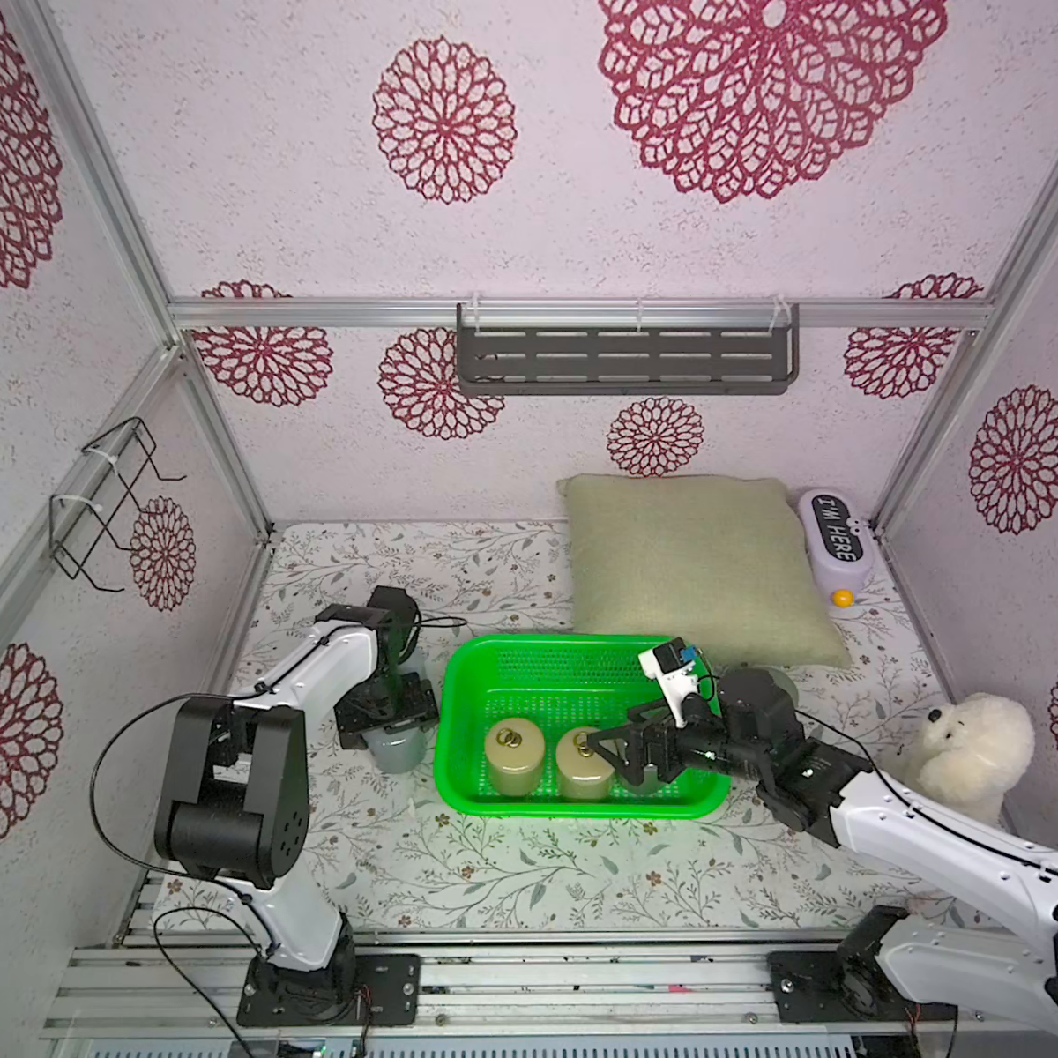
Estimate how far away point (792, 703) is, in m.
0.62
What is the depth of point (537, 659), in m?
0.97
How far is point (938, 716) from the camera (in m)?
0.79
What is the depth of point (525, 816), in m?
0.89
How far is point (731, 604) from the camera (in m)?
0.97
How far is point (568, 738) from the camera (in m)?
0.87
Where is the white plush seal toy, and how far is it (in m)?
(968, 752), 0.740 m
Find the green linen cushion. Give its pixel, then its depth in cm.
(717, 560), 100.9 cm
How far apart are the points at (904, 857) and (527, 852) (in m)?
0.47
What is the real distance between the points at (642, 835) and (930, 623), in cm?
66.8
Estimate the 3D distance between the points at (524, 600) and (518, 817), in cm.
37.6
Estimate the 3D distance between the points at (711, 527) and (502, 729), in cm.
47.2
